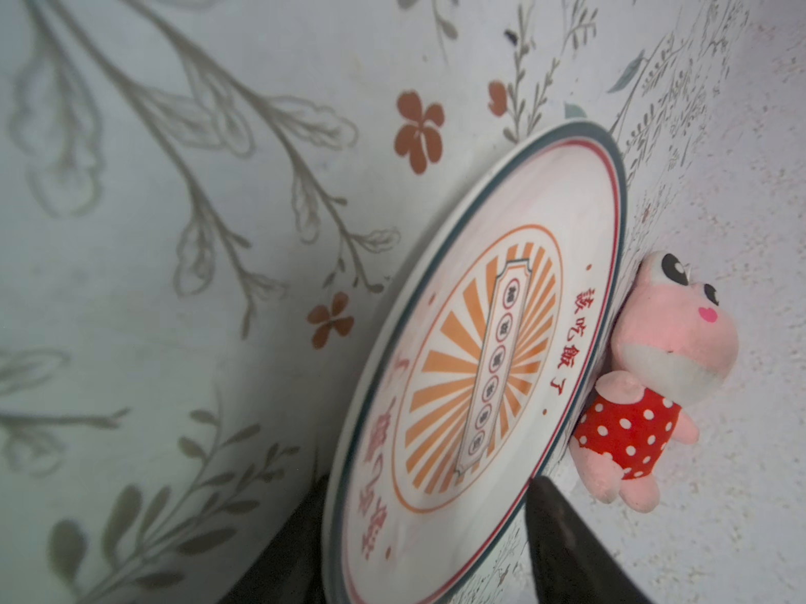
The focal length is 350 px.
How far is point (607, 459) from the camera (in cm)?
29.2
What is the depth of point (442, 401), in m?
0.11
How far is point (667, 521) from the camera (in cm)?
32.8
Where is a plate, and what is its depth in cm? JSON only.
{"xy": [471, 389], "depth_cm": 12.7}
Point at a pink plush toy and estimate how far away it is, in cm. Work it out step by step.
Pixel: (672, 342)
Endpoints: (606, 501), (701, 283)
Span in the image = √((701 - 606)² + (501 - 283)²) = 238 px
Real span ≈ 19.2 cm
Depth = focal length × real span / span in the image = 350 × 19.2 / 238 = 28.2 cm
